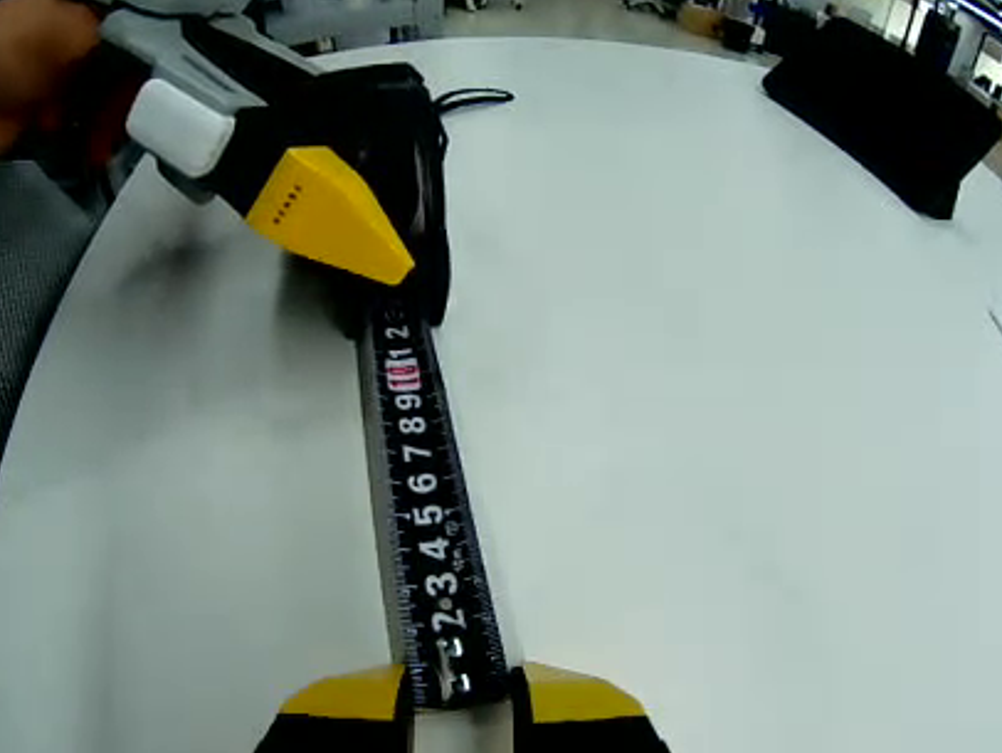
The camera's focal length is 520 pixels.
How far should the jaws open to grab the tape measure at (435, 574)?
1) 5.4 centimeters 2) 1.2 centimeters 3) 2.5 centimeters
3) 2.5 centimeters
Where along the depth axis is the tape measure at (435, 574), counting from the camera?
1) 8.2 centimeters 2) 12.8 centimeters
2) 12.8 centimeters
